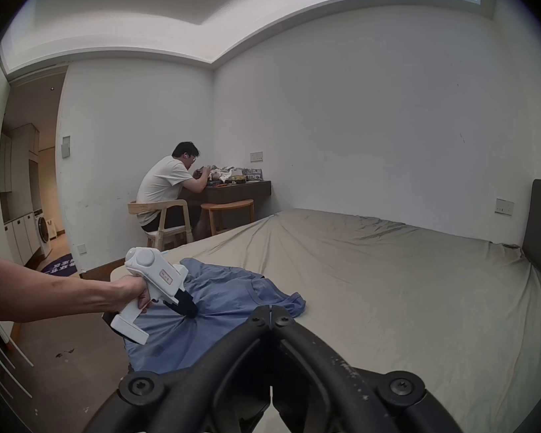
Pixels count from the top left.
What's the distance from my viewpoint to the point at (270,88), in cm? around 157.6 cm
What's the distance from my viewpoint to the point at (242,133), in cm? around 193.0 cm
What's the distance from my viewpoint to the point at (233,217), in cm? around 156.5 cm
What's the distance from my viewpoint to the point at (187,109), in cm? around 190.8 cm
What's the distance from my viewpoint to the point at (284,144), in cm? around 163.2 cm
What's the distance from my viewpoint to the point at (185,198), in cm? around 160.7 cm
